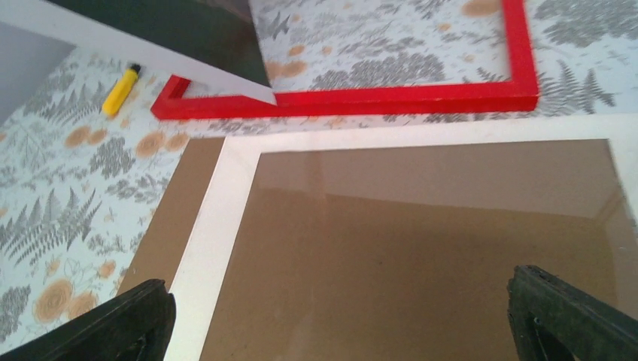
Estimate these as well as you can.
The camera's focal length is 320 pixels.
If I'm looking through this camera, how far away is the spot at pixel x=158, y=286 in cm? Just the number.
8.2
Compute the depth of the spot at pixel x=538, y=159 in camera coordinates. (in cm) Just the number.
26.2
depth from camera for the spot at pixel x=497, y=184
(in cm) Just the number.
26.0
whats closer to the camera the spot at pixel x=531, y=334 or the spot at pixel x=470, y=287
spot at pixel x=531, y=334
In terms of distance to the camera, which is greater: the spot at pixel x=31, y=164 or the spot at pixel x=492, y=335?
spot at pixel x=31, y=164
